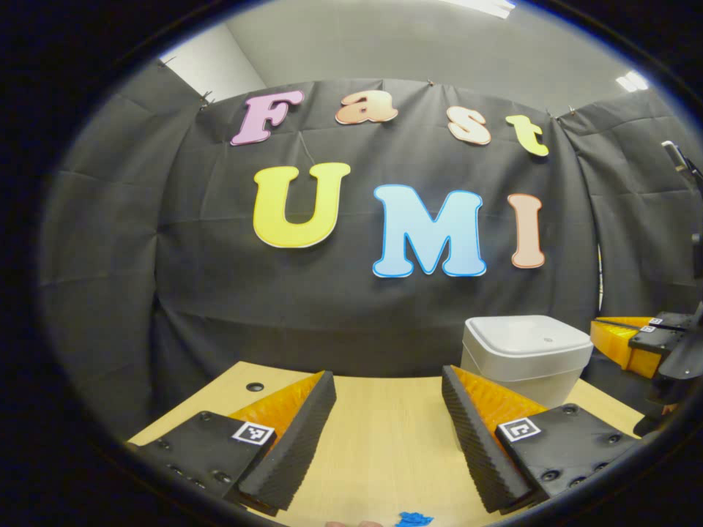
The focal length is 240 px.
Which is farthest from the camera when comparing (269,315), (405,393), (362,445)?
(269,315)

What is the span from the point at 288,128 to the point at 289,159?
0.184m

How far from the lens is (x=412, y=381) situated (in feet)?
2.165

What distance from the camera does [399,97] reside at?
73.4 cm

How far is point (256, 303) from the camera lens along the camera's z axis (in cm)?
73.8

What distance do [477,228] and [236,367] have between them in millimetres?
1023

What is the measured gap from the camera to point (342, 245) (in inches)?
28.27

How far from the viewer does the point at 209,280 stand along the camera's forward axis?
760 mm

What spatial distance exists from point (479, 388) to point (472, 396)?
0.010m

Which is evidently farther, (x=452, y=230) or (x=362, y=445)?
(x=452, y=230)

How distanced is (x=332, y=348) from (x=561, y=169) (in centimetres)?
123.2

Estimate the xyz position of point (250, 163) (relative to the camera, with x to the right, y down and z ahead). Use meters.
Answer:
(-0.403, -0.435, 0.771)

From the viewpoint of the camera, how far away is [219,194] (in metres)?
0.775

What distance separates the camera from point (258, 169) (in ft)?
2.508

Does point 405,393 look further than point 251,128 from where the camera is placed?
No

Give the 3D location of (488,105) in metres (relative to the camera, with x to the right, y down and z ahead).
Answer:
(0.586, -0.842, 0.690)

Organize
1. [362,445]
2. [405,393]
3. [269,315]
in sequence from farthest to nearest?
[269,315] → [405,393] → [362,445]

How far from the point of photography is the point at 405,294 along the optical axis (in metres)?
0.691

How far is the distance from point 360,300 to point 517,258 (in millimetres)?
549

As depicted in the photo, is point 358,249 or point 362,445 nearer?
point 362,445

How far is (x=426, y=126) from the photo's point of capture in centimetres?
71.2

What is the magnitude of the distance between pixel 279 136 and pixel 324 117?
19.2 centimetres

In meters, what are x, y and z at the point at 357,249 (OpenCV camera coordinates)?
(0.018, -0.050, 0.713)
